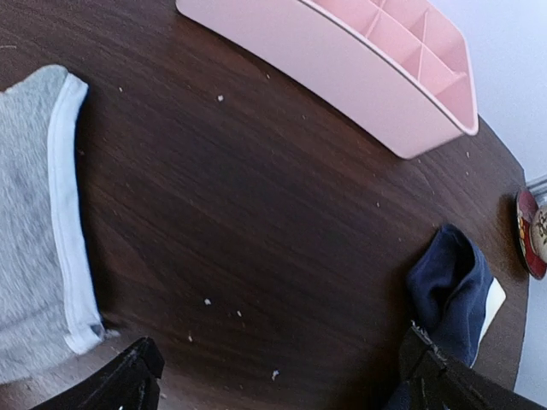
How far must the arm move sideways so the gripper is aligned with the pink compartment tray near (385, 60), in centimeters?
Right 7.6 cm
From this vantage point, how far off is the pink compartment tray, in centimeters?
About 18.3 cm
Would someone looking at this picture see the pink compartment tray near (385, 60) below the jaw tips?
No
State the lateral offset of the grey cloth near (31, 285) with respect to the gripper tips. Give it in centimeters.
Left 14.2 cm
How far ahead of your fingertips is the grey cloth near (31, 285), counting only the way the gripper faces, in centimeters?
About 2.7 cm
